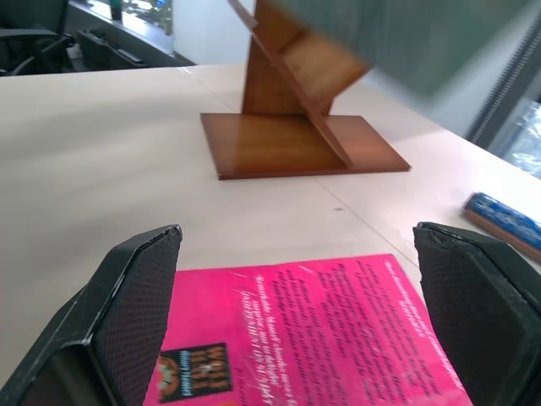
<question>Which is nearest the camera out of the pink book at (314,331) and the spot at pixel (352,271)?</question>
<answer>the pink book at (314,331)</answer>
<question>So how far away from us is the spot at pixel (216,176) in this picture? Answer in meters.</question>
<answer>0.378 meters</answer>
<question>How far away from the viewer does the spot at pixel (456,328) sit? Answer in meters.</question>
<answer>0.077 meters</answer>
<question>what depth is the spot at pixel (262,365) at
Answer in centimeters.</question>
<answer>20.9 centimeters</answer>
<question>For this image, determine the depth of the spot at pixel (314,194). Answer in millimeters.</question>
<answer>387 millimeters</answer>
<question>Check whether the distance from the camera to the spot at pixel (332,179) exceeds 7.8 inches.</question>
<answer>yes</answer>
